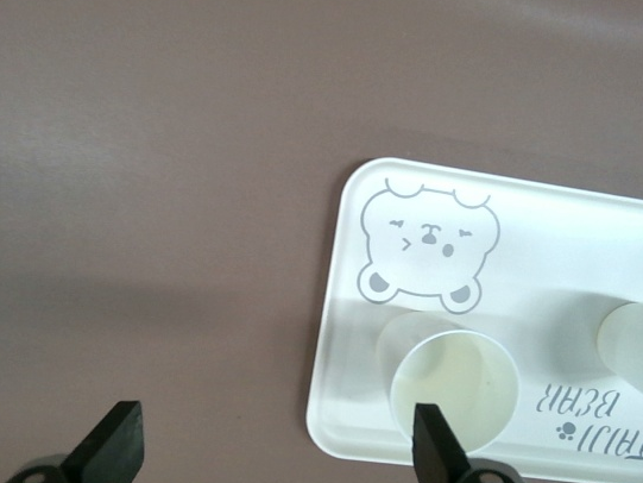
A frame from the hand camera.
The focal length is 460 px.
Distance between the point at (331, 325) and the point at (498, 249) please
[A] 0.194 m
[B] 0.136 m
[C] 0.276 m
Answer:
[B] 0.136 m
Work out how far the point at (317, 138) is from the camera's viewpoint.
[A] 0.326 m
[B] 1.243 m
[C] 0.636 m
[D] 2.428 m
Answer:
[A] 0.326 m
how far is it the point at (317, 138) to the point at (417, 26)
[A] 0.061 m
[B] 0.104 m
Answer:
[B] 0.104 m
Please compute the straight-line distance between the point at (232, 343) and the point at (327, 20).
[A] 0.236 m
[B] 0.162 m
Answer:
[A] 0.236 m
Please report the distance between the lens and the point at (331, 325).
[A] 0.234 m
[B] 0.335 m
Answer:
[B] 0.335 m
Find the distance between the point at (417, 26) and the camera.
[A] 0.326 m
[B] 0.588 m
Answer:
[A] 0.326 m
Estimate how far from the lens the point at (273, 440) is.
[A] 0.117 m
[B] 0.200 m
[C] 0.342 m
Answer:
[C] 0.342 m
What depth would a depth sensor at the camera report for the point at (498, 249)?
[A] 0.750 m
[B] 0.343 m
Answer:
[B] 0.343 m
